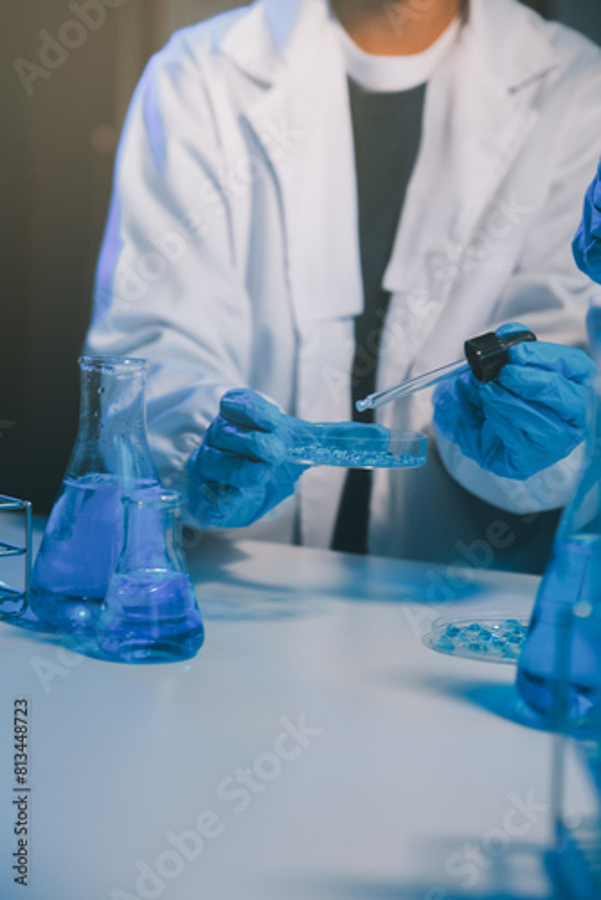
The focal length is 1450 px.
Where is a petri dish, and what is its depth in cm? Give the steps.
Pixel: (357, 447)
Opposite edges: (290, 445), (425, 449)
Size in pixels = sqrt((425 - 290)^2 + (449 - 445)^2) = 135 px
True size: about 9.0 cm
Depth = focal length * true size / size in pixels = 1450 * 9.0 / 135 = 96.7 cm
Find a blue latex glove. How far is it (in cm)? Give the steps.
Pixel: (251, 459)
Opposite edges: (189, 503), (378, 425)
Size in pixels = sqrt((378 - 189)^2 + (503 - 425)^2) = 204 px
True size: about 14.7 cm
Depth = focal length * true size / size in pixels = 1450 * 14.7 / 204 = 104.5 cm
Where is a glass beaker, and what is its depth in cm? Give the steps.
Pixel: (94, 494)
Opposite edges: (62, 630), (126, 360)
Size in pixels = sqrt((126 - 62)^2 + (630 - 360)^2) = 277 px
True size: about 17.6 cm
Depth = focal length * true size / size in pixels = 1450 * 17.6 / 277 = 92.1 cm
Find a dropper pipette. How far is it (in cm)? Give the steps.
Pixel: (474, 362)
Opposite edges: (357, 409), (535, 335)
Size in pixels = sqrt((535 - 357)^2 + (409 - 335)^2) = 193 px
True size: about 12.3 cm
Depth = focal length * true size / size in pixels = 1450 * 12.3 / 193 = 92.4 cm
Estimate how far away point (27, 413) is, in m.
1.452
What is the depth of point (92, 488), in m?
0.910
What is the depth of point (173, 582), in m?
0.871
